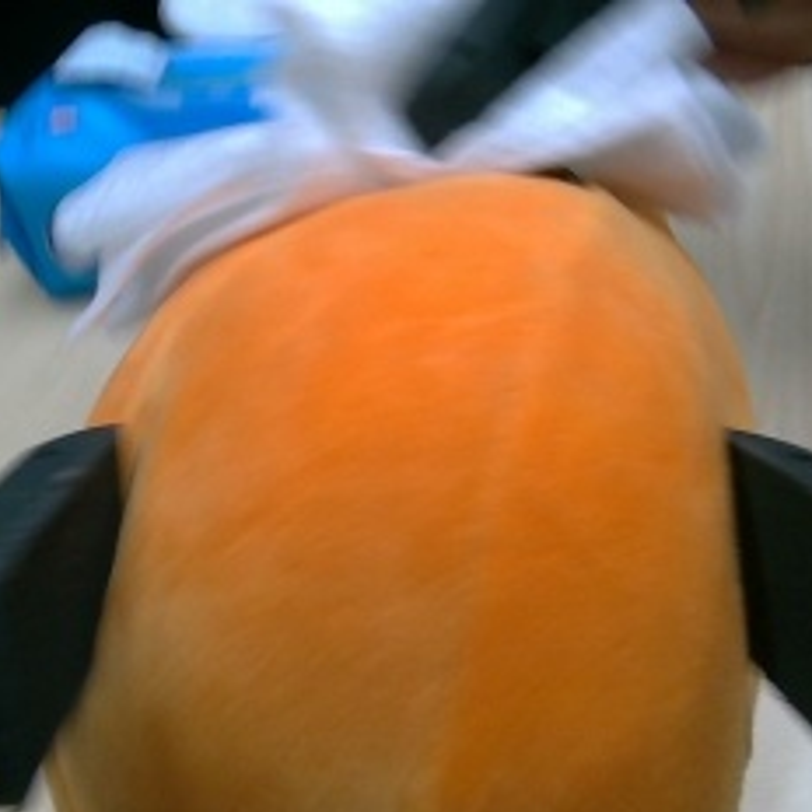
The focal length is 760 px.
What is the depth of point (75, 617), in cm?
6.9
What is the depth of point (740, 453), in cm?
8.1
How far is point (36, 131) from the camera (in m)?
0.297
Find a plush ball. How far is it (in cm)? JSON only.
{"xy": [421, 652], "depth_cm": 6.1}
